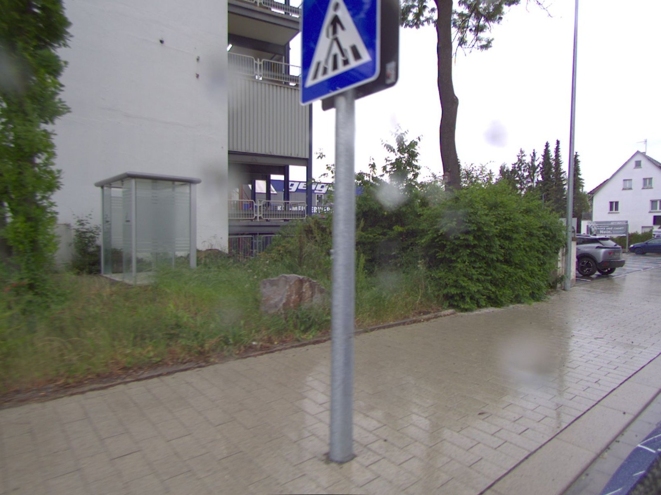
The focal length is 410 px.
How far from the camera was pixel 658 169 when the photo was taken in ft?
167

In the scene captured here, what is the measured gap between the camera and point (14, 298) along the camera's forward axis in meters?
4.96

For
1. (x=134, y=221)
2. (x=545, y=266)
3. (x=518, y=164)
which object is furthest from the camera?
(x=518, y=164)

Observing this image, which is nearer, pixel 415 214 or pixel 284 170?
pixel 415 214

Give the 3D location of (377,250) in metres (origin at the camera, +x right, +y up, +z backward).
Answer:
(1.15, -0.07, -10.09)

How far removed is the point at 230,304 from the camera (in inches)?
235

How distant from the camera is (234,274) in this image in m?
7.12

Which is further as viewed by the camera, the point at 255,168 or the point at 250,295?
the point at 255,168

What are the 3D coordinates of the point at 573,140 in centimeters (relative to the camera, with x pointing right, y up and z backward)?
(663, 283, -1132)

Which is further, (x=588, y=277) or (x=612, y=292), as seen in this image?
(x=588, y=277)

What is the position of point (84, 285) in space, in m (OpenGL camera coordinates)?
(-4.23, -0.63, -6.95)

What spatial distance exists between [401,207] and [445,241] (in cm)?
164

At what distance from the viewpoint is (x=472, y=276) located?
8123mm

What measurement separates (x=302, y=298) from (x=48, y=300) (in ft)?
11.0

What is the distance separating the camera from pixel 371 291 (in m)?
7.65

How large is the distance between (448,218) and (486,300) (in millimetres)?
1826

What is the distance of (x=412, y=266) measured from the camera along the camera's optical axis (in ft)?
29.2

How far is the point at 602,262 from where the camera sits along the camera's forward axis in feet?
51.8

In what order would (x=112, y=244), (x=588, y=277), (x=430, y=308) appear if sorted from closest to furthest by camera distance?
(x=430, y=308) → (x=112, y=244) → (x=588, y=277)

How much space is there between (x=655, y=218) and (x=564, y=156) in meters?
14.4

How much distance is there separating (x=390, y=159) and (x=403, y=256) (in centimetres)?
218

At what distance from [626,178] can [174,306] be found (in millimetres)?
62653

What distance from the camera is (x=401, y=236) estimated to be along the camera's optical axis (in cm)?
1024
